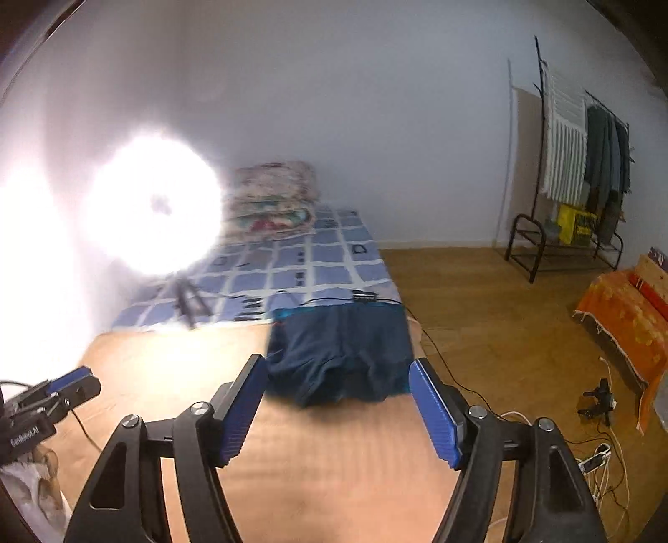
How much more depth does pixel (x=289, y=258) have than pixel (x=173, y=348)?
41.9 cm
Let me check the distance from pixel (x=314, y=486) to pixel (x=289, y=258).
80.6 cm
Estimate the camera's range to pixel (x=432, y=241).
172.2 cm
